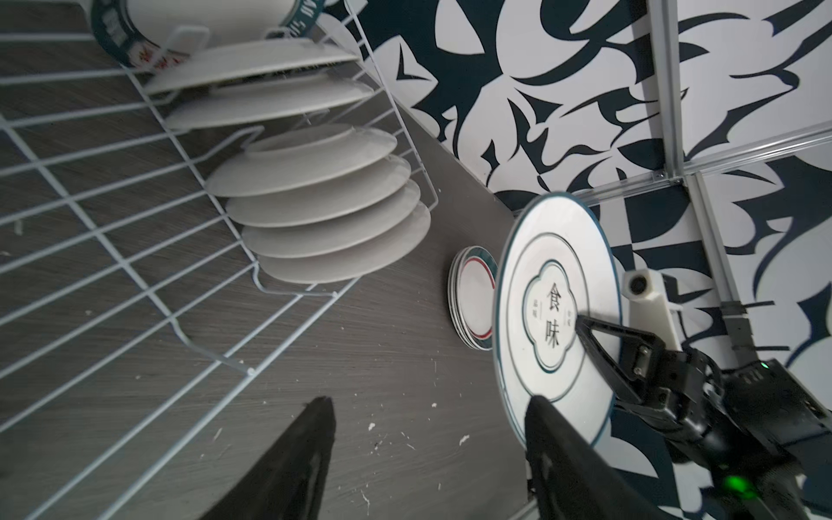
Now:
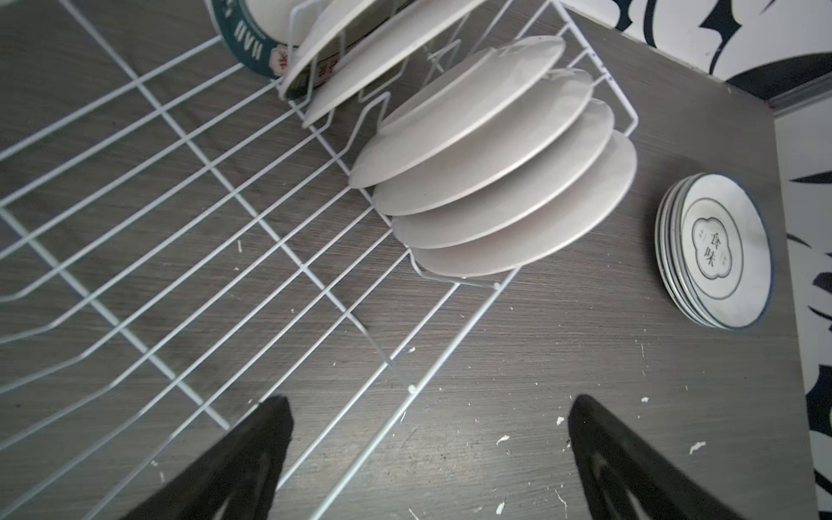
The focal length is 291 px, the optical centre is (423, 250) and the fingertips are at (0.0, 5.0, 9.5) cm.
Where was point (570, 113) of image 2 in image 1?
[397, 184]
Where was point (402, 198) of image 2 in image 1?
[259, 213]
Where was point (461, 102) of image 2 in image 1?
[326, 159]
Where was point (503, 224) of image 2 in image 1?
[343, 246]
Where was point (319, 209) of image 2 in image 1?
[156, 207]
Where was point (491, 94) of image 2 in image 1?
[348, 157]
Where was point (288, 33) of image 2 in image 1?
[166, 41]
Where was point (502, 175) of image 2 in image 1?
[347, 213]
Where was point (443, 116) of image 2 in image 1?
[309, 161]
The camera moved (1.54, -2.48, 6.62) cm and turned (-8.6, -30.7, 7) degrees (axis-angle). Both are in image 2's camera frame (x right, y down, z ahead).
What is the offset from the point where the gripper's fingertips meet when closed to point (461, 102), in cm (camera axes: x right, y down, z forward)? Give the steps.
Match in image 1: (326, 159)
Lens distortion: small, but non-square pixels can throw off triangulation
Depth by eye ≈ 16.7 cm
Right of the camera ≈ 2.1 cm
Down from the camera ≈ -7.9 cm
From the fingertips = (right, down, depth) − fingertips = (2.1, -7.9, 16.7) − (0.0, 5.0, 9.5) = (2.1, -12.9, 7.2) cm
Between the fingers? no
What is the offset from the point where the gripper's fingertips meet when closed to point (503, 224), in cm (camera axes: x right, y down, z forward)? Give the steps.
Match in image 1: (343, 246)
Lens distortion: small
With the camera's turn undone = (343, 246) rotated by (8.6, 30.7, -7) degrees = (500, 201)
Parallax in y = 201 − 224 = -23 px
Pixels from centre = 201 − 250 = -49 px
Depth = (focal length × move down − pixels from centre × move ahead) / parallax = (291 × (-2.48) − (-49) × 6.62) / (-23) = (-721.68 − (-324.38)) / (-23) = -397.3 / (-23) = 17.3 cm
Right of the camera = (x − centre x) × depth / focal length = (503 − 423) × 17.3 / 291 = 4.8 cm
Down from the camera = (y − centre y) × depth / focal length = (224 − 250) × 17.3 / 291 = -1.5 cm
From the fingertips = (right, down, depth) − fingertips = (4.8, -1.5, 17.3) − (0.0, 5.0, 9.5) = (4.8, -6.5, 7.8) cm
Between the fingers? no
